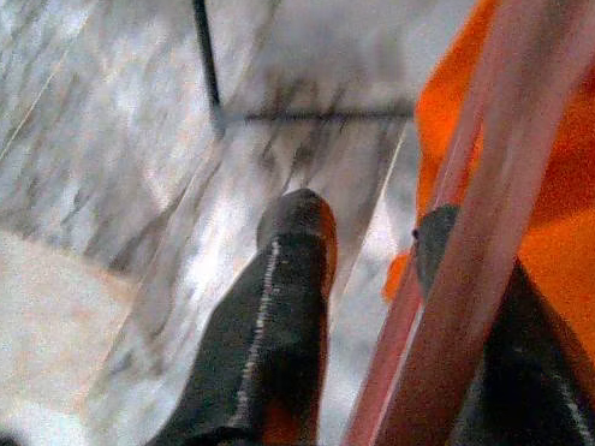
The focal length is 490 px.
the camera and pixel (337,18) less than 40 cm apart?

nope

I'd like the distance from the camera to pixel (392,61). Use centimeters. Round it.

83 cm

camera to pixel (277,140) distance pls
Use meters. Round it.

0.80 m

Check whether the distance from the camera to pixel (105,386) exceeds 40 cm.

yep

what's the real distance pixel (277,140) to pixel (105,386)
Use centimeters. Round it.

45 cm

